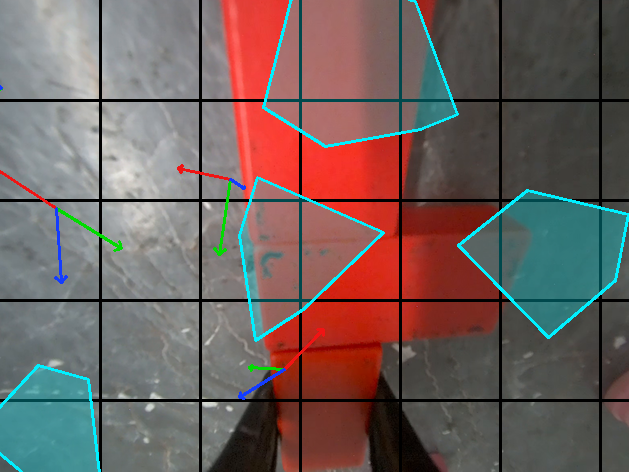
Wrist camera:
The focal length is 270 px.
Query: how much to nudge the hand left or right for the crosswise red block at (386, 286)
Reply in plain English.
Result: Centering the tool tip on the crosswise red block at (386, 286) calls for a sideways translation of 0.5 inches right.
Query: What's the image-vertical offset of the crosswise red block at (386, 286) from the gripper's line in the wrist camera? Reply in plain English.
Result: To bring the jaws onto the crosswise red block at (386, 286) vertically in the wrist view, the gripper should travel 1.9 inches up.
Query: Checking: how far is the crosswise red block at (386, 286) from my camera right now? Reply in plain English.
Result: Relative to the camera, the crosswise red block at (386, 286) sits at a depth of 2.5 inches.
